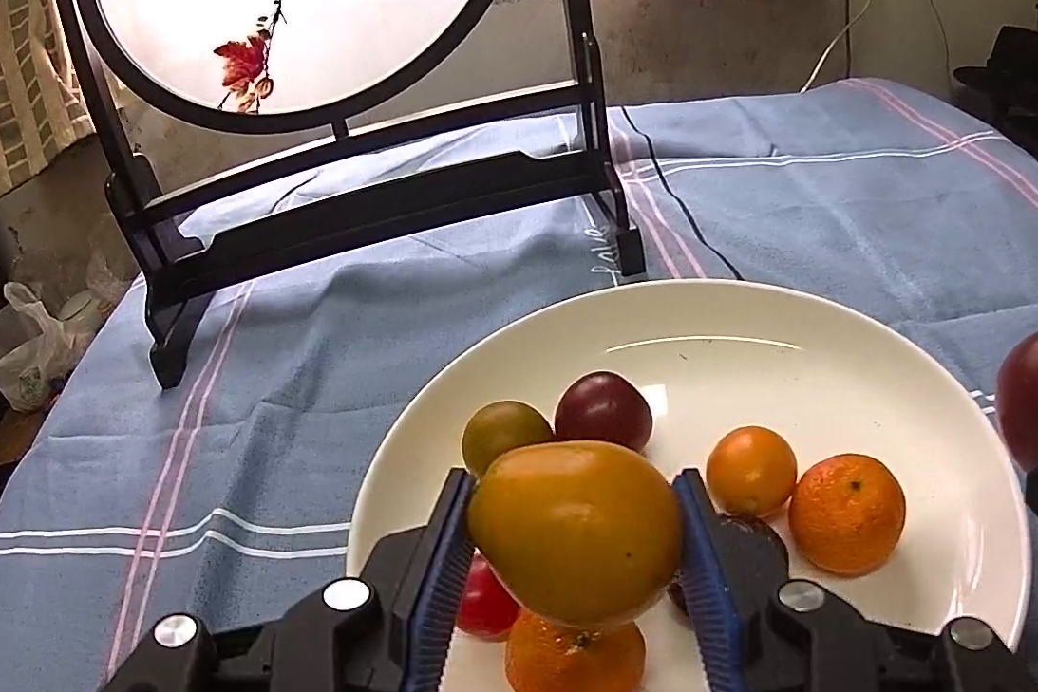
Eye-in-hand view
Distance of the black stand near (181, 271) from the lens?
approx. 38 centimetres
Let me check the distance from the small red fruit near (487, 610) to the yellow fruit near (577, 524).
approx. 11 centimetres
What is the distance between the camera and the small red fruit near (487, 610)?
approx. 18 centimetres
